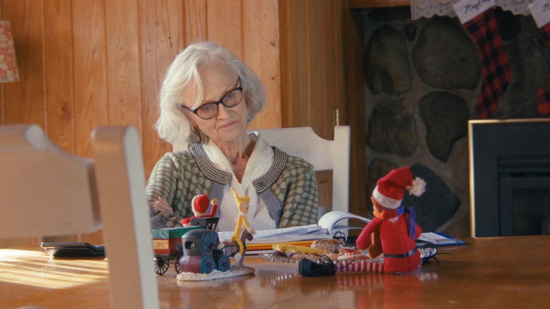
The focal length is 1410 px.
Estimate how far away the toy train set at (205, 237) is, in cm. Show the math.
Edge pixels: (154, 254), (240, 246)
Actual span parallel to the image plane ≈ 13.8 cm
Apparent span = √((240 − 154)² + (254 − 246)²) = 86 px
Distance from the camera = focal length × actual span / apparent span = 1410 × 13.8 / 86 = 226.3 cm
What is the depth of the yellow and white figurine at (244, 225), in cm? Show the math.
Edge pixels: (241, 196), (239, 264)
Actual span parallel to the image plane ≈ 11.2 cm
Apparent span = √((241 − 239)² + (264 − 196)²) = 68 px
Distance from the camera = focal length × actual span / apparent span = 1410 × 11.2 / 68 = 232.2 cm
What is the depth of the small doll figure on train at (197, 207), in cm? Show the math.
Edge pixels: (180, 220), (217, 207)
Actual span parallel to the image plane ≈ 6.6 cm
Apparent span = √((217 − 180)² + (220 − 207)²) = 39 px
Distance from the camera = focal length × actual span / apparent span = 1410 × 6.6 / 39 = 238.6 cm
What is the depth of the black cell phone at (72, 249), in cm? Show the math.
Edge pixels: (41, 248), (104, 248)
Actual span parallel to the image plane ≈ 11.2 cm
Apparent span = 104 − 41 = 63 px
Distance from the camera = focal length × actual span / apparent span = 1410 × 11.2 / 63 = 250.7 cm
